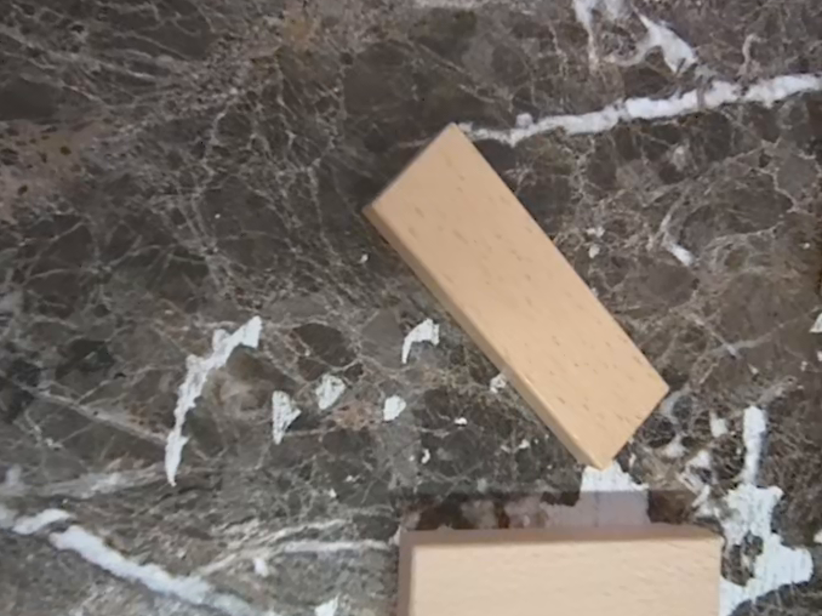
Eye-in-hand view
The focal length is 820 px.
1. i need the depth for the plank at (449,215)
20.4 centimetres.
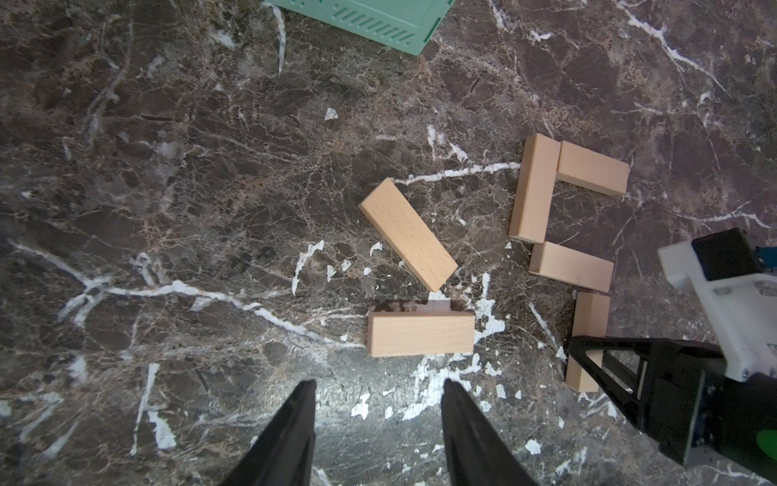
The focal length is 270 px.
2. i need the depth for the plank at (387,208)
20.7 centimetres.
